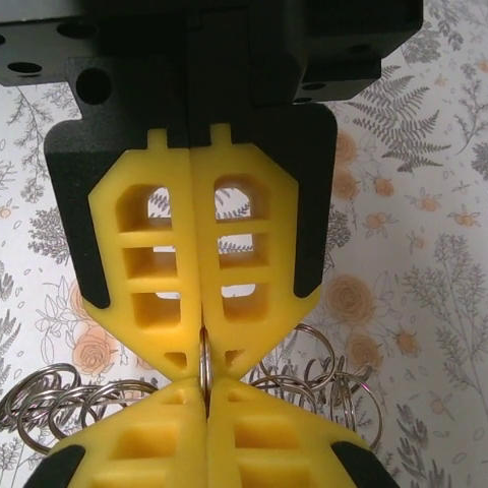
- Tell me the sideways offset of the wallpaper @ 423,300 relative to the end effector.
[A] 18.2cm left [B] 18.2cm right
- [B]
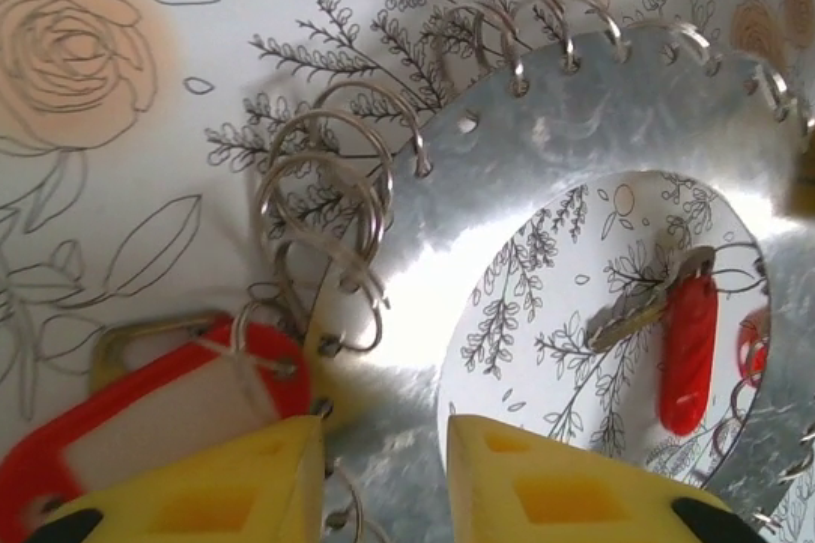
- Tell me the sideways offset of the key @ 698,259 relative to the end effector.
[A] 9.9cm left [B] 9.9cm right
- [B]
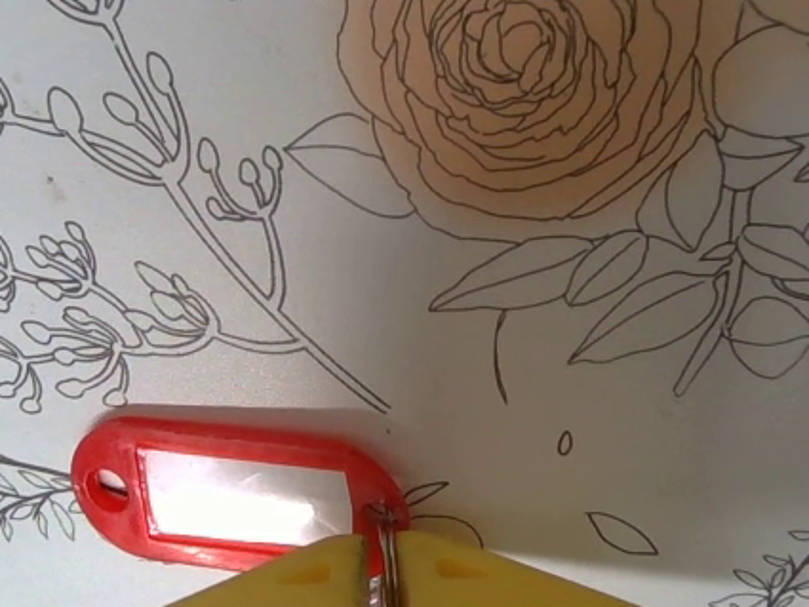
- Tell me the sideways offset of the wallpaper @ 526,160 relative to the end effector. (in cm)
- 1.5cm right
